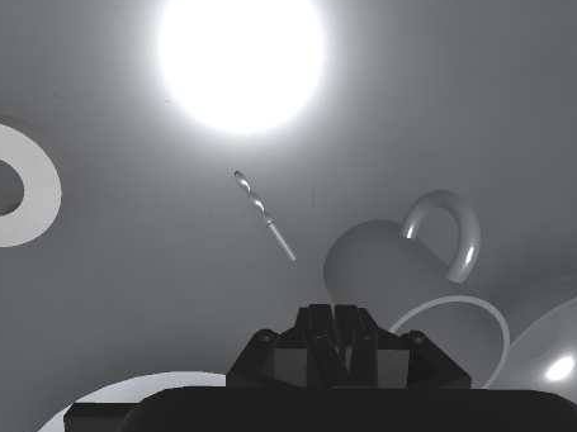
What is the distance between point (552, 136) and the bowl at (561, 340), measured point to point? Give it in cm. -> Approx. 16.8 centimeters
please estimate depth for the bowl at (561, 340)
Give it in cm. -> Approx. 34.1 centimeters
I'd like the distance from the camera to the mug at (419, 281). Give it in cm. -> Approx. 20.8 centimeters
